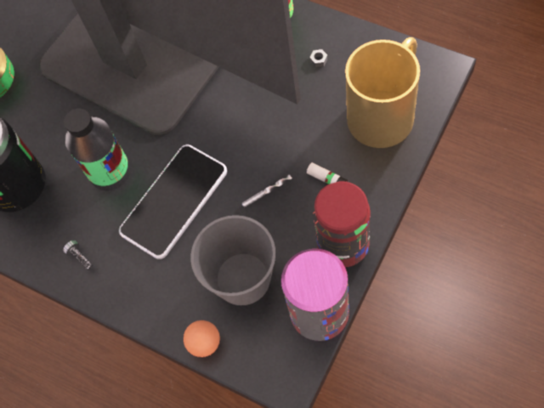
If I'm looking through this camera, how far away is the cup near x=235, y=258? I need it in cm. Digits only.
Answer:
94.1
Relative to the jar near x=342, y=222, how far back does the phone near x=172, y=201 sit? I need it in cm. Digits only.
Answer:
14.8
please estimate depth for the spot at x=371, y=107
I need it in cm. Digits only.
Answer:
90.3
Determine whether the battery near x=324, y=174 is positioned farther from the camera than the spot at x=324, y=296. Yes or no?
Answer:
yes
